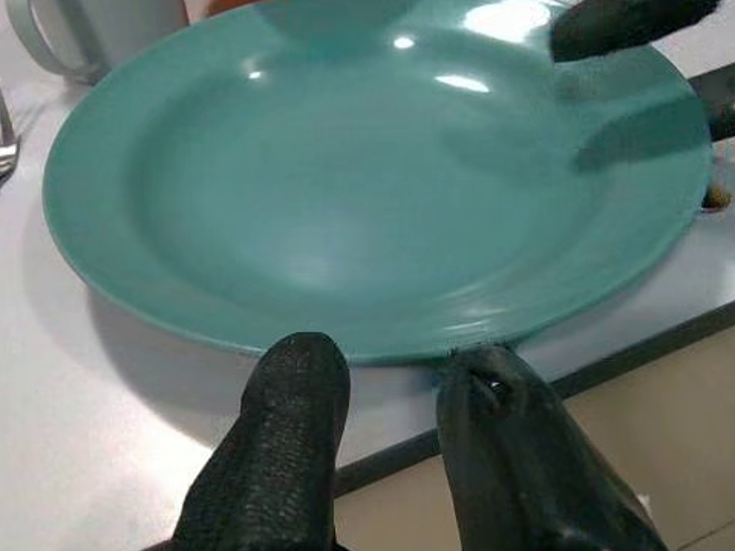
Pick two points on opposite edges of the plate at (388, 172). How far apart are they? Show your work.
Actual size ≈ 19.9 cm
Edge pixels: (46, 218), (706, 130)
Apparent size = √((706 - 46)² + (218 - 130)²) = 666 px
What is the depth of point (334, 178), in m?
0.23
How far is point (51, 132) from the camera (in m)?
0.28
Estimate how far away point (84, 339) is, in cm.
19.8
